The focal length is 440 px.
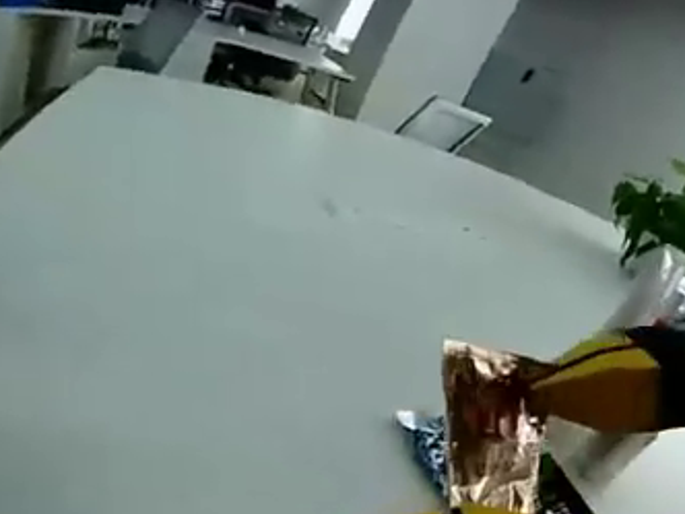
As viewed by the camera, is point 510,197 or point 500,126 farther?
point 500,126

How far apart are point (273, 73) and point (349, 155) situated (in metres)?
2.746

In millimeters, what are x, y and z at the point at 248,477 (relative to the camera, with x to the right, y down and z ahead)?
(-56, 117, 213)

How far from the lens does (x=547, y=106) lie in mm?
2964

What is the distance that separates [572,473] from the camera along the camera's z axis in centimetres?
28.2

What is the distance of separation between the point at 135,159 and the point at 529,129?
10.586ft

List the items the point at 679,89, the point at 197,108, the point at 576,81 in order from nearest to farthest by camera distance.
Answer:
the point at 197,108, the point at 679,89, the point at 576,81

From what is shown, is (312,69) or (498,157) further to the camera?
(498,157)

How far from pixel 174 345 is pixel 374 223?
1.138 feet

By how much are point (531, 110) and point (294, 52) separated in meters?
1.864

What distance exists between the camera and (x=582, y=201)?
2642 mm

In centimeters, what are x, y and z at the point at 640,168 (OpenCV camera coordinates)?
(186.2, -63.5, 228.0)

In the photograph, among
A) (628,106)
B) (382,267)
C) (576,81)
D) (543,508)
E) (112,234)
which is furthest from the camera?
(576,81)

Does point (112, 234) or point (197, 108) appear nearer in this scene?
point (112, 234)

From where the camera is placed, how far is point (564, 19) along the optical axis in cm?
288.8

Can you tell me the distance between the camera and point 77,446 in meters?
0.187

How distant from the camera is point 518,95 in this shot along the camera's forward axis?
3209 millimetres

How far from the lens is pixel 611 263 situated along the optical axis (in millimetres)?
957

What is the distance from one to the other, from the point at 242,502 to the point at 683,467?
0.453 m

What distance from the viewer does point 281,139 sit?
757 mm

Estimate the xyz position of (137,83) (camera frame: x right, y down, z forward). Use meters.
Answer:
(-0.451, -0.370, 0.804)

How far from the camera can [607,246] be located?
1108mm

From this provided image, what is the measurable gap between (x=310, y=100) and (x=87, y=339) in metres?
3.391
